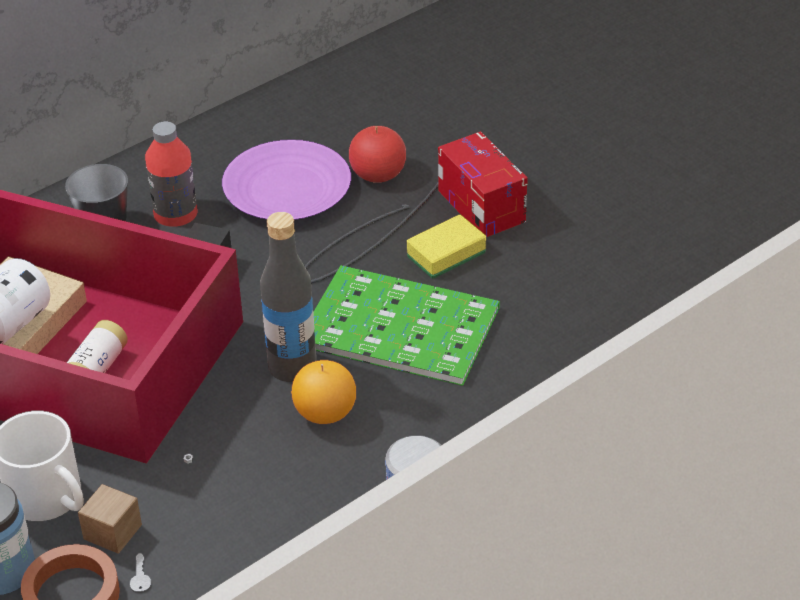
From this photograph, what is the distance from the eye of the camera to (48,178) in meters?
2.61

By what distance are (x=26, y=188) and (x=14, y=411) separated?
0.57 m

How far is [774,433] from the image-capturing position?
2.14 m

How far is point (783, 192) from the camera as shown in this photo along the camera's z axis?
2.42 metres

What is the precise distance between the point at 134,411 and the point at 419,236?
0.49m

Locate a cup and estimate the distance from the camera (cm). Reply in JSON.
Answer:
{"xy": [99, 190], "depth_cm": 239.3}

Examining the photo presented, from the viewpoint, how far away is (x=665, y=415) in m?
1.93

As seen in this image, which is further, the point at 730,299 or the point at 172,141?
the point at 172,141

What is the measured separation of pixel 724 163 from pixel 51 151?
96.2cm

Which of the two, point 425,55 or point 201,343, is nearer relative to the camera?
point 201,343

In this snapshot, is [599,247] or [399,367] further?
[599,247]

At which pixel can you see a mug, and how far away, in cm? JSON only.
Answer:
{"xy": [44, 480], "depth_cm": 197.4}

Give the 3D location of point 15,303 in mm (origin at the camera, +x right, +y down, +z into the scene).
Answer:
(-460, 4, 2131)

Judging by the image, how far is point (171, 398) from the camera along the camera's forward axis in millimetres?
2099

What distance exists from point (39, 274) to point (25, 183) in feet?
1.45

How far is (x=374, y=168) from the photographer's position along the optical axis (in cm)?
241.4

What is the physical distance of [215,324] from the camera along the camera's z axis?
7.120 feet

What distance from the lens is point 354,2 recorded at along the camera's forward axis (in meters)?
2.83

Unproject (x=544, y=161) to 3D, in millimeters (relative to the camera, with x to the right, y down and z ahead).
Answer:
(201, -193, 2486)
